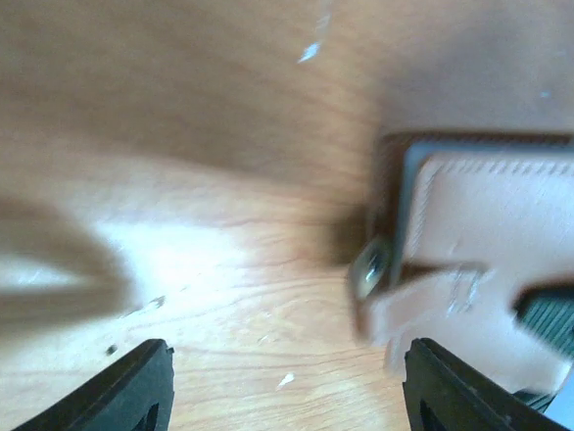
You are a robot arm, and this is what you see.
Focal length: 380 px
line length the surface at x=306, y=99 to the surface at x=420, y=221 = 2in
the surface at x=365, y=351/the surface at x=306, y=99 closer to camera = the surface at x=306, y=99
more distant: the surface at x=420, y=221 or the surface at x=5, y=128 = the surface at x=420, y=221
the surface at x=56, y=255 to the surface at x=365, y=351 straight line = 6in
further back: the surface at x=56, y=255 or the surface at x=347, y=118 = the surface at x=347, y=118
